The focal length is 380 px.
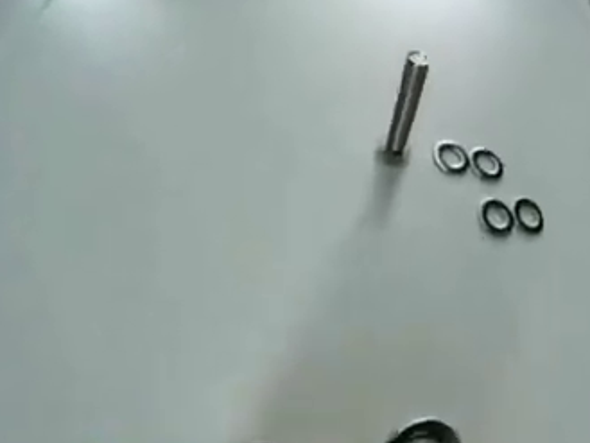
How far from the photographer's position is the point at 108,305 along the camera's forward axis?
0.153 meters

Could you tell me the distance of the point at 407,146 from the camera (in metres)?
0.183

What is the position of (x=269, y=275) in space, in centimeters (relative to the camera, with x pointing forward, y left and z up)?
(15.7, 1.0, -2.2)

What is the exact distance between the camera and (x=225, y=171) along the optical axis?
18.0cm

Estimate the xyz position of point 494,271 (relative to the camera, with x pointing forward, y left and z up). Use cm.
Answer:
(15.4, -9.0, -1.8)

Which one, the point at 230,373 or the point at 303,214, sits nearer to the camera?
the point at 230,373

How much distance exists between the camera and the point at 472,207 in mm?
168

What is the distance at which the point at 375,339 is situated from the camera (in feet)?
0.470

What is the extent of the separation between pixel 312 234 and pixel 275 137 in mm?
56

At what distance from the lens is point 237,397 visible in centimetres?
13.5

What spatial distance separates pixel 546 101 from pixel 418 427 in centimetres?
21.4

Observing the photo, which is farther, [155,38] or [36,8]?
[36,8]

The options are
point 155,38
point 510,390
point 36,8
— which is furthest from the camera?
point 36,8

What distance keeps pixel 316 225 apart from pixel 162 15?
21.5cm

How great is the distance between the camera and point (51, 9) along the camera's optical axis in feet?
0.970

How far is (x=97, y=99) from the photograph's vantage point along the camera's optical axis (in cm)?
21.4

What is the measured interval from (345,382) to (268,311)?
0.042 metres

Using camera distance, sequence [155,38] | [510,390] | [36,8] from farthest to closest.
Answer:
[36,8], [155,38], [510,390]

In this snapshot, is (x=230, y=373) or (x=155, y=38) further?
(x=155, y=38)

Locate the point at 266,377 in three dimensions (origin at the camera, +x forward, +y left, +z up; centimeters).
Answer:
(13.8, 1.1, -6.0)

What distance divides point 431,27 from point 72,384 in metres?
0.302

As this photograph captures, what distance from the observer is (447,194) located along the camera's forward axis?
0.561 feet

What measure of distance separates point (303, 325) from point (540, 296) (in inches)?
4.42
